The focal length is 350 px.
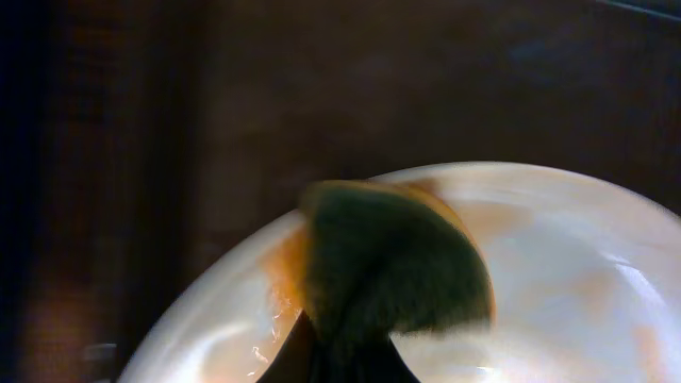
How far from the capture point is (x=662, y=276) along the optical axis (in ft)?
0.332

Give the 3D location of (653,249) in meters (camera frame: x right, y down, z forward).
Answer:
(0.091, 0.017, 0.100)

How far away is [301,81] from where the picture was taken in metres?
0.094

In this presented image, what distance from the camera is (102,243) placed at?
9.3 centimetres

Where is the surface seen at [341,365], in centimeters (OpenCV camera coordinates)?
(0.0, 3.0, 6.0)

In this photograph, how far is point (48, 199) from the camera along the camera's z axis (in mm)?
90

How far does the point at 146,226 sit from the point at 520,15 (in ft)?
0.398

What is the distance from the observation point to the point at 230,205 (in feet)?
0.316

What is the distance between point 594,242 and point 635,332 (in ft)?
0.112

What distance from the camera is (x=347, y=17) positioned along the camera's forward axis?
0.308 feet

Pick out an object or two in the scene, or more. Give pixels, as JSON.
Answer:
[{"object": "sponge", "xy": [394, 265]}]

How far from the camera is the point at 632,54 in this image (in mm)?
104

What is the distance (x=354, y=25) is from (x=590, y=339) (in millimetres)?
117

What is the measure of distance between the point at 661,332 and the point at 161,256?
151 millimetres

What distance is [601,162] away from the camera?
0.107 metres
